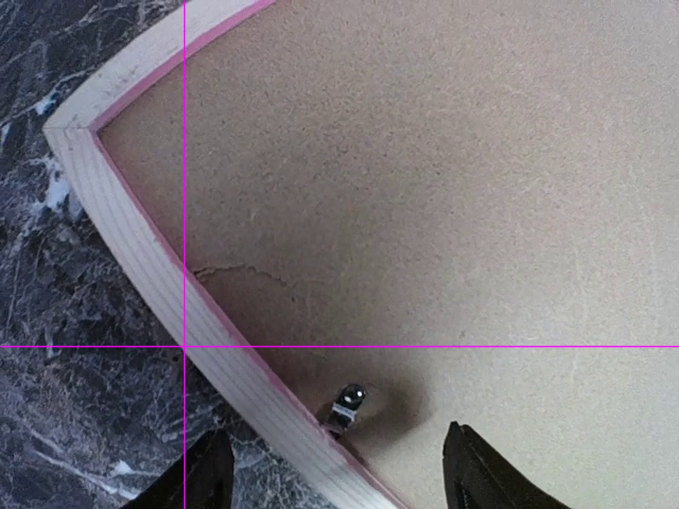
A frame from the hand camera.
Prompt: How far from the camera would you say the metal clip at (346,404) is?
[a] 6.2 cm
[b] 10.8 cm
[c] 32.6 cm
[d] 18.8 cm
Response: [b] 10.8 cm

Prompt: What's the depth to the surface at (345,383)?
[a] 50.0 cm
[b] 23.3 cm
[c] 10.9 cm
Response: [c] 10.9 cm

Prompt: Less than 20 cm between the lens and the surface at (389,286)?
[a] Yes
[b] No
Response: [a] Yes

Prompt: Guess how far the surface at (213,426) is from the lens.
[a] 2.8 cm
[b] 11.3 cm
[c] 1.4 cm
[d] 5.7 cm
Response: [b] 11.3 cm

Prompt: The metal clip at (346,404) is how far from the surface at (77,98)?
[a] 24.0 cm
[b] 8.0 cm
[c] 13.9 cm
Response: [c] 13.9 cm

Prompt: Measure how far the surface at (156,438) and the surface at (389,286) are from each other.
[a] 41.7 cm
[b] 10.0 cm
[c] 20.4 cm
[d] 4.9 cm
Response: [b] 10.0 cm

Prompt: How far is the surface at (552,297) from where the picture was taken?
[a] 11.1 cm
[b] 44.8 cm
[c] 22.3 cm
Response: [a] 11.1 cm

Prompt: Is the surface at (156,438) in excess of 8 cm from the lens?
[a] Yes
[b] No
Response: [a] Yes

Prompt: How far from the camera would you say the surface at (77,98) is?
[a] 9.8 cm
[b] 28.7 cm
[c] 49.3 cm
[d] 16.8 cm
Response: [a] 9.8 cm

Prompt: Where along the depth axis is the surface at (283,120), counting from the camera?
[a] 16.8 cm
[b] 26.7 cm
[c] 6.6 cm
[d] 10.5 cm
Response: [d] 10.5 cm

